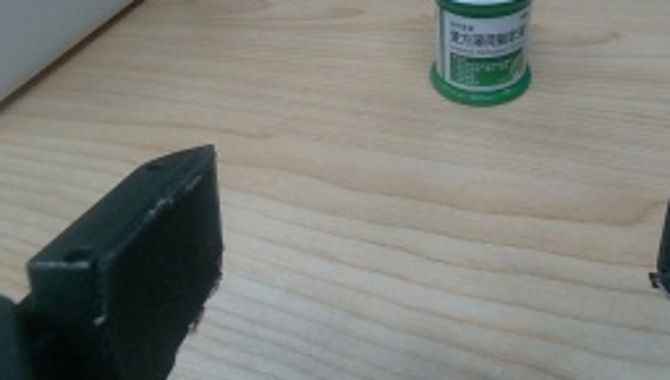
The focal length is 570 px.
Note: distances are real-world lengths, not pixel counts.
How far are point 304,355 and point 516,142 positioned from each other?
10.1 centimetres

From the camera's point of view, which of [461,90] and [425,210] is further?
[461,90]

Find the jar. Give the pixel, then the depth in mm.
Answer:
(485,14), 183 mm

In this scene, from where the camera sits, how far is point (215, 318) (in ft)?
0.528

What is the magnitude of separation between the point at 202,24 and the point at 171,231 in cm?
22.3

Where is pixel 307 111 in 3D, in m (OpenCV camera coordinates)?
(-0.010, -0.031, 0.221)

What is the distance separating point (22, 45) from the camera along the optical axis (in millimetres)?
249

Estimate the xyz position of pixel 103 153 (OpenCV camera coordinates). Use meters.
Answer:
(-0.086, -0.014, 0.220)

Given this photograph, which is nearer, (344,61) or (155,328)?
(155,328)

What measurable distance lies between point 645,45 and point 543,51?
4.2 centimetres

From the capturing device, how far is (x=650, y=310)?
143 millimetres

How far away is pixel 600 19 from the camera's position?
24.0 centimetres

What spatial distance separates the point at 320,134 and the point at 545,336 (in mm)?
106

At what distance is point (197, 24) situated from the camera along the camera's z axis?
282 mm

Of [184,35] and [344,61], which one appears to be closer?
[344,61]

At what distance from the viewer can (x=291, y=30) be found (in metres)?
0.268

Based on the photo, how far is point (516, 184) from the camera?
0.179m

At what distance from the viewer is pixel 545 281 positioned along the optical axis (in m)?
0.153
